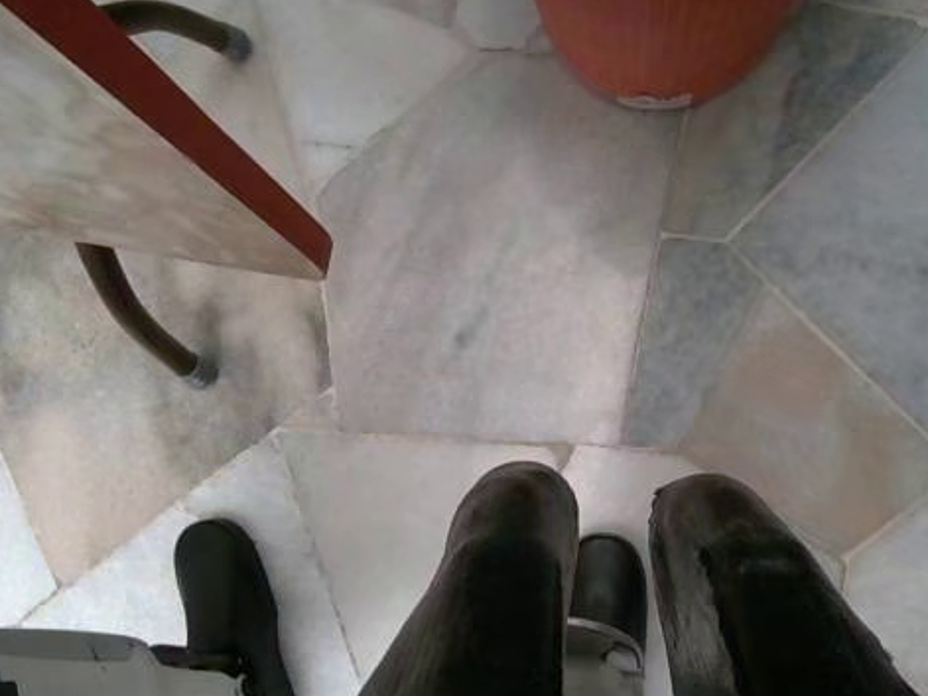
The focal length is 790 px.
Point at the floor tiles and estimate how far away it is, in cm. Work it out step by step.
Location: (529, 245)
Edges: (483, 437), (509, 54)
Span in pixels = sqrt((509 - 483)^2 + (437 - 54)^2) = 384 px
Real span ≈ 32.3 cm
Depth = focal length * real span / span in pixels = 790 * 32.3 / 384 = 66.5 cm
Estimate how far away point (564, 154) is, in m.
0.660
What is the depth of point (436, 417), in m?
0.665
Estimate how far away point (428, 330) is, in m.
0.667
